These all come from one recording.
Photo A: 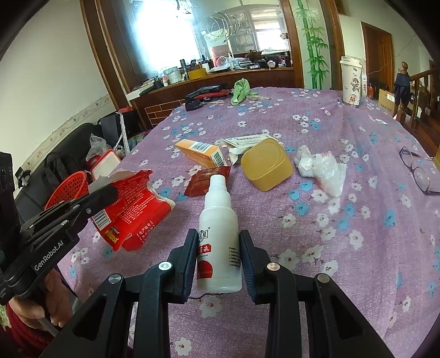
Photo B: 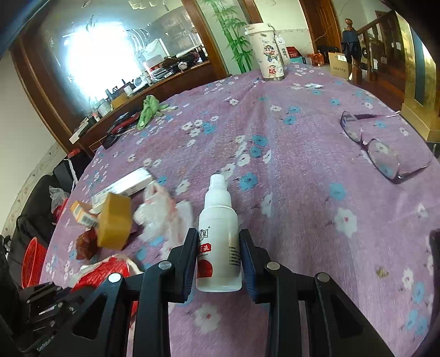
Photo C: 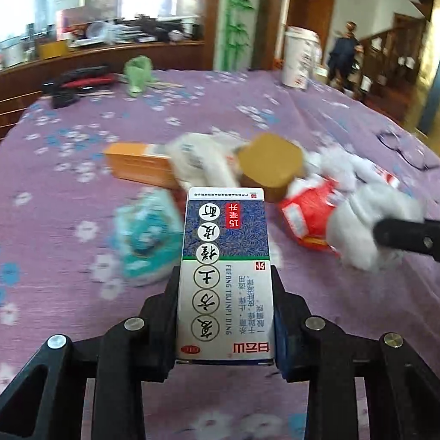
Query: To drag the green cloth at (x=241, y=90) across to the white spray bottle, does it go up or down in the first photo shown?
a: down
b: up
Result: a
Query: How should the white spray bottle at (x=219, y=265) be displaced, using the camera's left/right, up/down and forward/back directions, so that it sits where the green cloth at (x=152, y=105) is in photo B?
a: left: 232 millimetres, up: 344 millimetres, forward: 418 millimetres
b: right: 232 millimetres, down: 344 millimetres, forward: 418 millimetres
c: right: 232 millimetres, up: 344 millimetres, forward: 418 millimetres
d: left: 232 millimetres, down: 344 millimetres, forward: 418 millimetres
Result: a
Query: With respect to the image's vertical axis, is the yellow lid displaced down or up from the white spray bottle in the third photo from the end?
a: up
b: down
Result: a
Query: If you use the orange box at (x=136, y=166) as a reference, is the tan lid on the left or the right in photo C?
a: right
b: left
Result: a
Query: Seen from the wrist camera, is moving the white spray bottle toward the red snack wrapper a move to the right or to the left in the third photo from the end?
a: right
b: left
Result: b
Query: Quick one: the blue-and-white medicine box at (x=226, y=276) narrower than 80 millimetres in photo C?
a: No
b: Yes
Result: b
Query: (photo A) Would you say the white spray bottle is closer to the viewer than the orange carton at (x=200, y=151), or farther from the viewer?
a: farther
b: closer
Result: b
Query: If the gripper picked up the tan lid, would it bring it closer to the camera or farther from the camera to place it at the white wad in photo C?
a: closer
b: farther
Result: a
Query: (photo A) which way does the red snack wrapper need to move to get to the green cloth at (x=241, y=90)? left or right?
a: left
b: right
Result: b
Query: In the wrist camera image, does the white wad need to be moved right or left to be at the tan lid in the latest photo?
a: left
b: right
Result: a
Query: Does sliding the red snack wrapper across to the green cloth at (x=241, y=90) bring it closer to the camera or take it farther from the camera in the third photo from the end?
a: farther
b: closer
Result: a
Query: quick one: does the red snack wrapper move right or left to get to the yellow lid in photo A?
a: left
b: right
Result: b
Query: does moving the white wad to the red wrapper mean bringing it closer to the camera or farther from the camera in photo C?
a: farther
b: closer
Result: a
